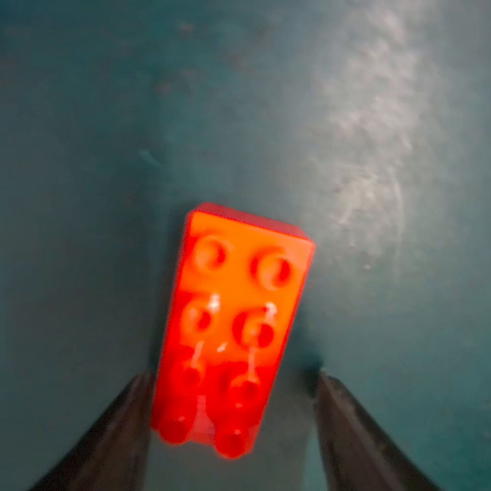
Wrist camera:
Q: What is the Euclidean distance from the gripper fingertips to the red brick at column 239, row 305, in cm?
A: The fingertips are 4.2 centimetres from the red brick at column 239, row 305.
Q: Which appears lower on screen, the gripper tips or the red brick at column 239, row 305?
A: The gripper tips are lower in the camera image.
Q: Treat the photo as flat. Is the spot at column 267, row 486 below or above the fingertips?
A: The spot at column 267, row 486 appears below the fingertips in the photo.
